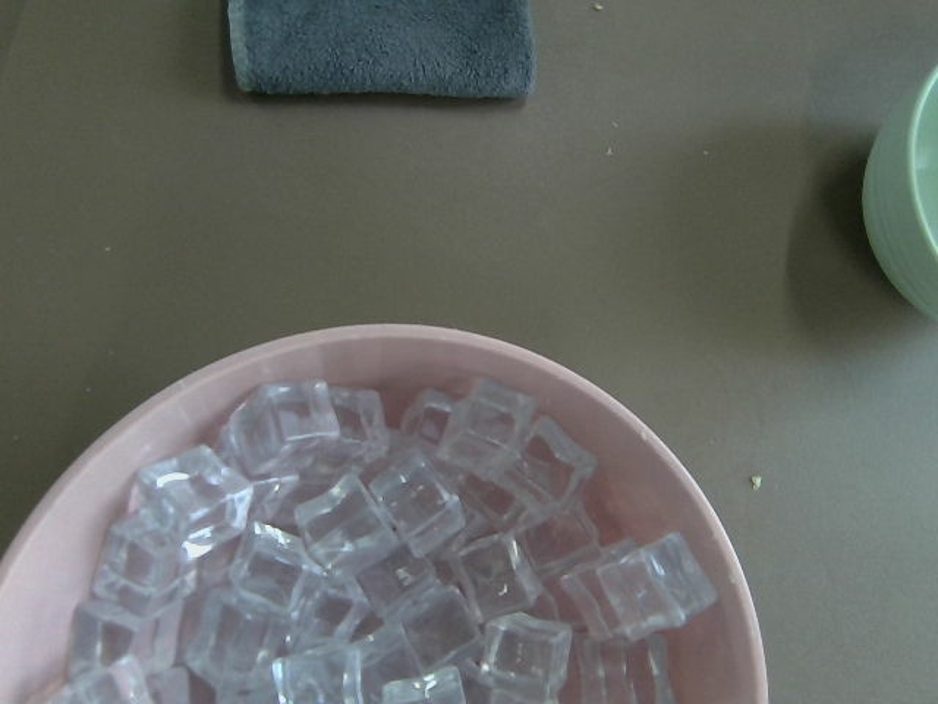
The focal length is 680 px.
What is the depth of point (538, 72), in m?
0.301
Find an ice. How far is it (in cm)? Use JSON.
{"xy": [194, 495], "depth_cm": 18.9}
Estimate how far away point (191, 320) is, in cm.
26.4
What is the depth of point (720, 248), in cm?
30.8
